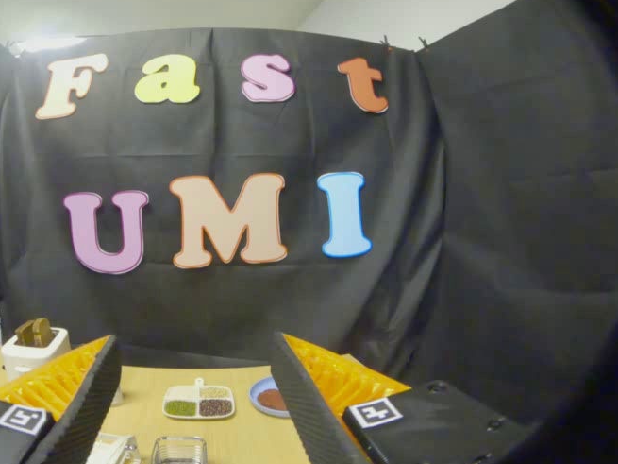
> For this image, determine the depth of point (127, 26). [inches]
55.7 in
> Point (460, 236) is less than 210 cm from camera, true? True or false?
true
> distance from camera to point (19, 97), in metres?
0.692 m
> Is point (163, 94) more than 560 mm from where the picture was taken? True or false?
true
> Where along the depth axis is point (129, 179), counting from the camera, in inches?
33.4 in
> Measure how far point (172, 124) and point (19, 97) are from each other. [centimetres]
69.8 cm
